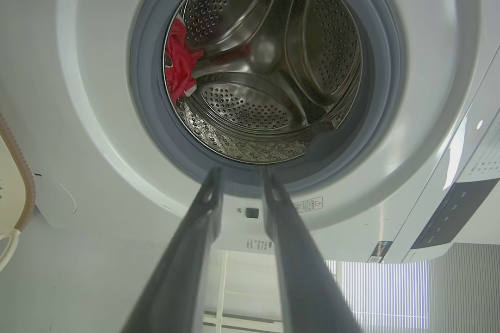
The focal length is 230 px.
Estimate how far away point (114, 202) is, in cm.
42.4
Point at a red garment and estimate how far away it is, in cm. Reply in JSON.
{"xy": [184, 56], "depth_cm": 44.6}
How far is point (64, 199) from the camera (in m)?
0.44
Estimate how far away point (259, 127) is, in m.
0.79
